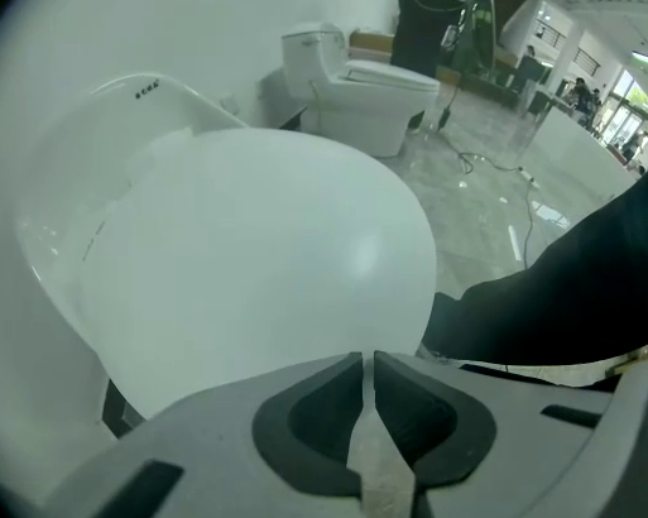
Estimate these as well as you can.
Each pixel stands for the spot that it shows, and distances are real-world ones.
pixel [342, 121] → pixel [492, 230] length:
91.0 centimetres
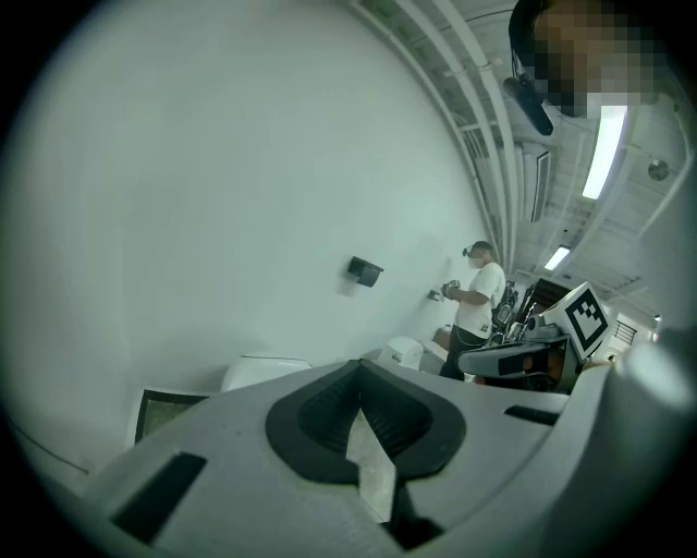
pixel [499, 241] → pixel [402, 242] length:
273.8 centimetres
